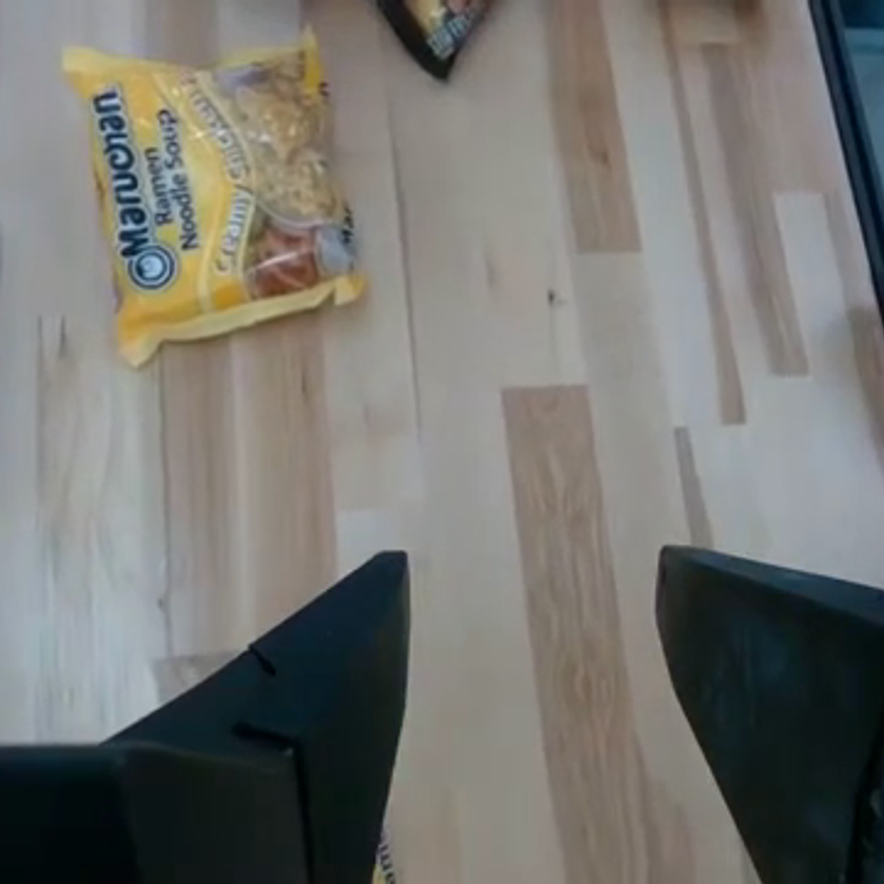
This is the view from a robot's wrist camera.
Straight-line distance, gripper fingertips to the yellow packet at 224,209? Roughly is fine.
31 cm in a straight line.
